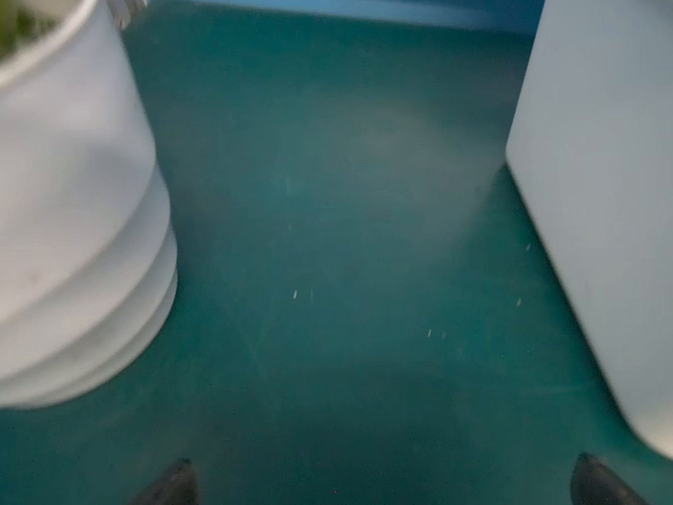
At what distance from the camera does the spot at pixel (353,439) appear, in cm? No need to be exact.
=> That's 15 centimeters.
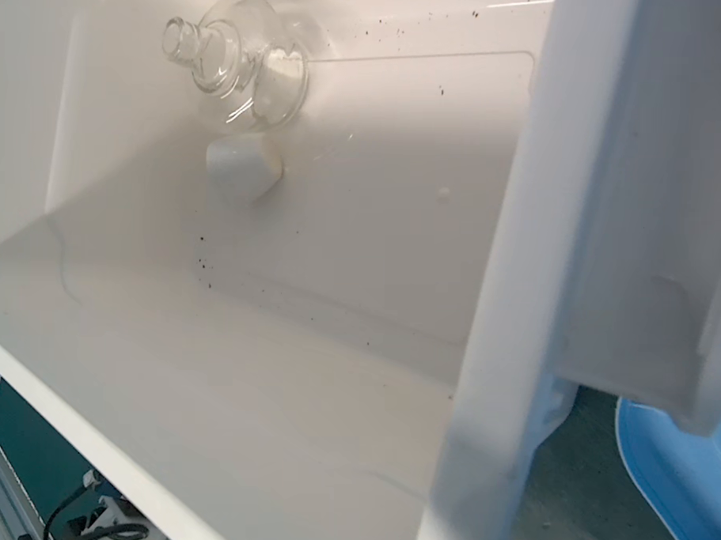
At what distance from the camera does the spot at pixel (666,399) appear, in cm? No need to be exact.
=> That's 11 centimeters.
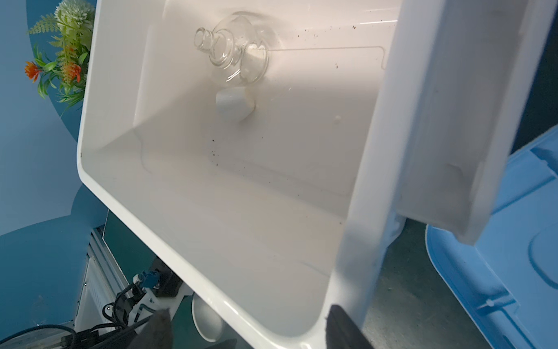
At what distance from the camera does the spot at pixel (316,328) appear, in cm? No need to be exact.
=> That's 12 centimeters.
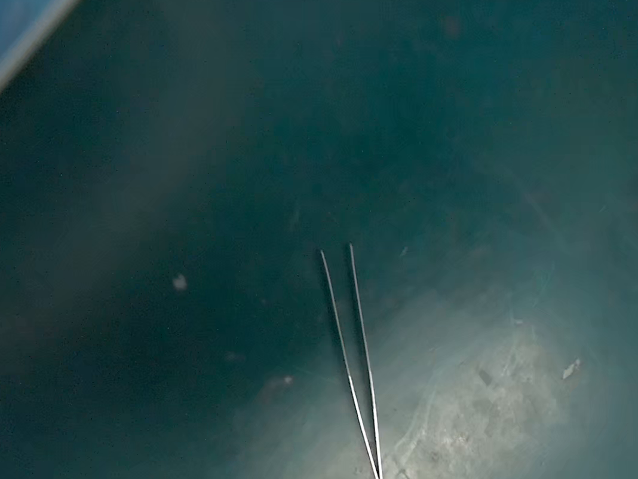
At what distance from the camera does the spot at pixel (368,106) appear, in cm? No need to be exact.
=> That's 19 centimeters.
